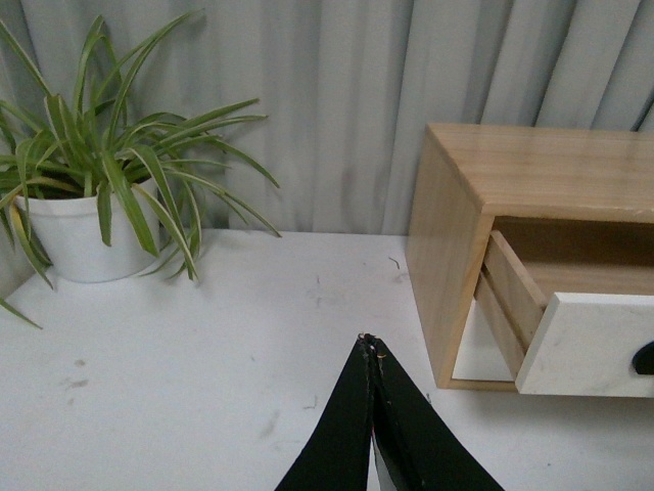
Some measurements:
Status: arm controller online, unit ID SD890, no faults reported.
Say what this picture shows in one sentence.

A black gripper points over a white surface with a leafy potted plant on the left, a wooden cabinet with its drawer pulled out on the right, and a pale curtain behind them.

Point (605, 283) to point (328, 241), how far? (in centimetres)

40.3

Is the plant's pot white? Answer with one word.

Yes

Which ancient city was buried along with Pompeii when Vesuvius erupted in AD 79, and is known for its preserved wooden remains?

Herculaneum, in Italy

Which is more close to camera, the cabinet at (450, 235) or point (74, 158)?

cabinet at (450, 235)

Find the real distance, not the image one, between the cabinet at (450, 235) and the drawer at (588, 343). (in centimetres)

17.7

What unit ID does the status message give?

The unit ID is SD890.

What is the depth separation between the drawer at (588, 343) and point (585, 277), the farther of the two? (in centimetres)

14.1

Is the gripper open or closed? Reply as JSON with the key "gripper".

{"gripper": "closed"}

